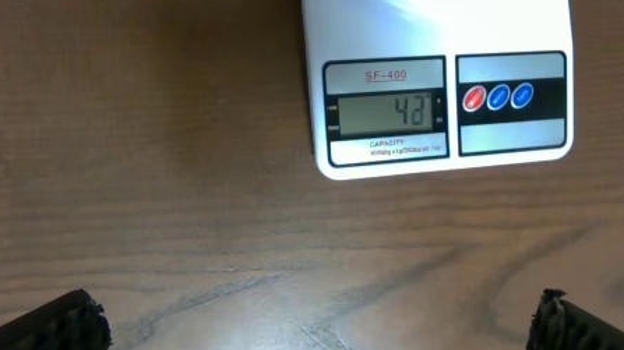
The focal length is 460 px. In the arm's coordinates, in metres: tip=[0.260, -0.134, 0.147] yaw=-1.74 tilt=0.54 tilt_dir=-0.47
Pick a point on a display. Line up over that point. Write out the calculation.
Display: at (395, 113)
Going straight down, the gripper lands at: (270, 243)
Error right in the picture ≈ 0.064 m
Error up in the picture ≈ 0.070 m
Picture right, in the arm's axes = (cos(yaw), sin(yaw)) = (cos(-1.74), sin(-1.74)) = (-0.168, -0.986)
Picture up, in the arm's axes = (-sin(yaw), cos(yaw)) = (0.986, -0.168)
Move = error right * picture right + error up * picture up = 0.064 * (-0.168, -0.986) + 0.070 * (0.986, -0.168) = (0.058, -0.075) m
Goal = tip + move = (0.260, -0.134) + (0.058, -0.075) = (0.318, -0.209) m
Distance to move = sqrt(0.058^2 + (-0.075)^2) = 0.095 m
Already lined up (within 0.02 m)? 0.095 >= 0.02, so no
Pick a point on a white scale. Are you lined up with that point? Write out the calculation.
White scale: at (441, 50)
Going straight down, the gripper lands at: (270, 243)
Error right in the picture ≈ 0.088 m
Error up in the picture ≈ 0.104 m
Picture right, in the arm's axes = (cos(yaw), sin(yaw)) = (cos(-1.74), sin(-1.74)) = (-0.168, -0.986)
Picture up, in the arm's axes = (-sin(yaw), cos(yaw)) = (0.986, -0.168)
Move = error right * picture right + error up * picture up = 0.088 * (-0.168, -0.986) + 0.104 * (0.986, -0.168) = (0.088, -0.104) m
Goal = tip + move = (0.260, -0.134) + (0.088, -0.104) = (0.348, -0.238) m
Distance to move = sqrt(0.088^2 + (-0.104)^2) = 0.136 m
Lined up (within 0.02 m)? 0.136 >= 0.02, so no
